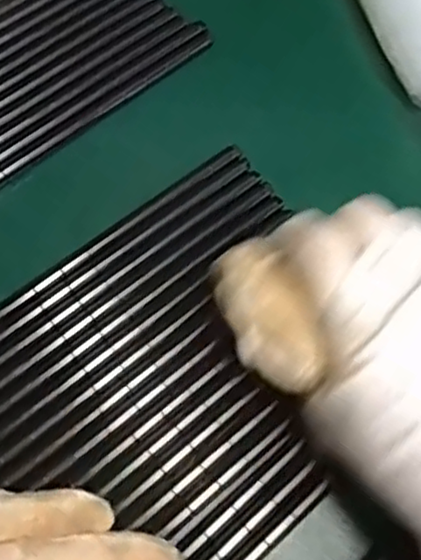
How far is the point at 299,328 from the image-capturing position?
9.41 inches

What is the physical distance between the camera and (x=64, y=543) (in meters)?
0.24

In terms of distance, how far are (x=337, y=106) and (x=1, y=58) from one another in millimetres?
174

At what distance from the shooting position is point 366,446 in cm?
23.2

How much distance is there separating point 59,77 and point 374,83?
0.16 meters

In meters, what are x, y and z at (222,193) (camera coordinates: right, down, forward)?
(0.006, -0.039, 0.309)

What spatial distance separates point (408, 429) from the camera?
0.22 m

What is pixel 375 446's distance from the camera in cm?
23.0

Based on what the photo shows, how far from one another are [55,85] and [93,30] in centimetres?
3.9

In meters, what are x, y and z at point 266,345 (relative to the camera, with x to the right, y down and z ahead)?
(0.019, 0.022, 0.247)

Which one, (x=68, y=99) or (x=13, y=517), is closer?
(x=13, y=517)

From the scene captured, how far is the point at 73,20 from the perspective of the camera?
33.4cm

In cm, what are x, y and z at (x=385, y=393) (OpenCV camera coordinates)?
(5.5, 3.5, 22.7)

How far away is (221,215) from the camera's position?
1.006 feet

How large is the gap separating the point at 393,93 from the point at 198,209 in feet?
0.42

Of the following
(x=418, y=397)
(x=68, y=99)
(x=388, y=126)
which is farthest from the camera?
(x=388, y=126)

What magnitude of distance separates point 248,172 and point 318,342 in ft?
0.35

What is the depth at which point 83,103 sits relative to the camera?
318 mm

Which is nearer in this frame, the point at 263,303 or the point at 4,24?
the point at 263,303

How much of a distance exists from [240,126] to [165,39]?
60 mm

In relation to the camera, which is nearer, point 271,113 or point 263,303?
point 263,303

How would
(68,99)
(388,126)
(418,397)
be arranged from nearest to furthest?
(418,397)
(68,99)
(388,126)

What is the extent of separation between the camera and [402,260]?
0.786 ft
